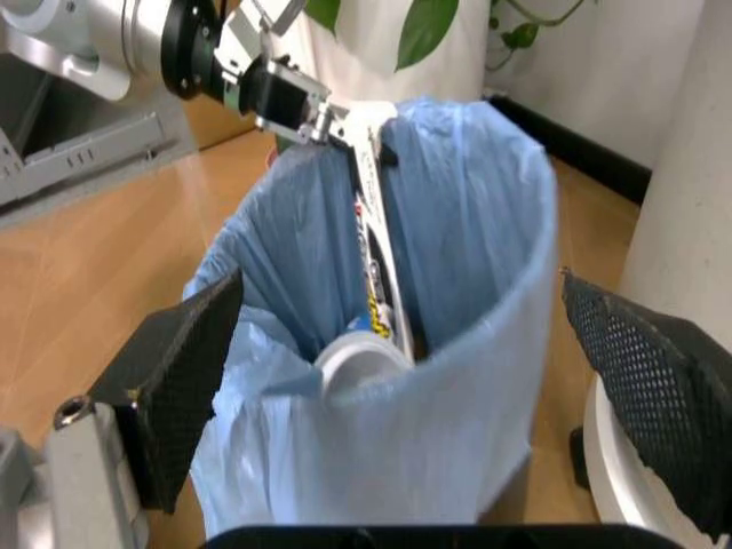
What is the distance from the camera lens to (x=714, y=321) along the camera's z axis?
0.234 meters

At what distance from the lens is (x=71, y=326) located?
0.829 meters

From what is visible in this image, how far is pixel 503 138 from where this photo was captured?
0.261 m

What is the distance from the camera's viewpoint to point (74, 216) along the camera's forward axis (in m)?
1.138

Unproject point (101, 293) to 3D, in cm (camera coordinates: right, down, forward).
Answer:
(-63.2, 2.5, 88.5)

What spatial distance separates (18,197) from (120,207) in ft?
1.296

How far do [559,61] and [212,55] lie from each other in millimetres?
858

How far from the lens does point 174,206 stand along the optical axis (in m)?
1.078

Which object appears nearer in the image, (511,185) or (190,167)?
(511,185)

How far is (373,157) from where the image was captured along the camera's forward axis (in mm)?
287

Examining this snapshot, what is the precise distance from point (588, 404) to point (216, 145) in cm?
122.6

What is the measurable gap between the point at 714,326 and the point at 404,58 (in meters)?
0.397

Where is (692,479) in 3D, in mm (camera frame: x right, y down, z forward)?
(67, 30, 74)

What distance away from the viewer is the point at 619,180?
2.676ft

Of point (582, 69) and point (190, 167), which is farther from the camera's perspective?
point (190, 167)

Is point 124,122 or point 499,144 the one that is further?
point 124,122

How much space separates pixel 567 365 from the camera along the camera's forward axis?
1.912ft

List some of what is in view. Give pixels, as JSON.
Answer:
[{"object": "white round lid", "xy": [359, 359]}, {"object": "bin", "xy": [458, 423]}]
